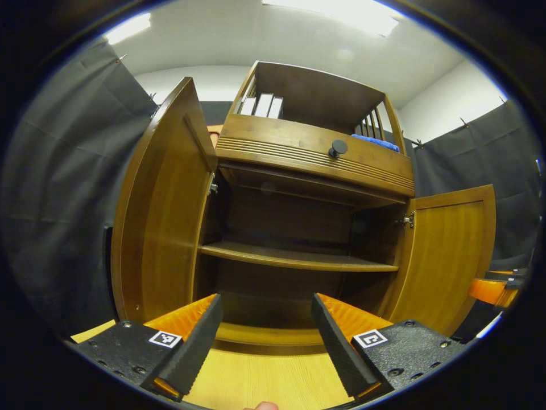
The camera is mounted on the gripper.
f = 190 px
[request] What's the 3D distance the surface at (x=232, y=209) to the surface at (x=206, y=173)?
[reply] 38.6 cm
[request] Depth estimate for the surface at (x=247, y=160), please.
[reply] 37.3 cm
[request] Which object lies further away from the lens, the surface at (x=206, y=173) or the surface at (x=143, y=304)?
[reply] The surface at (x=206, y=173)
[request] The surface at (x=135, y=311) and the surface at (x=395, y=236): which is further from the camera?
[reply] The surface at (x=395, y=236)
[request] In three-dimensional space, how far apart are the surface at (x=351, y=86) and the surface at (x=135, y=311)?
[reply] 93.1 cm
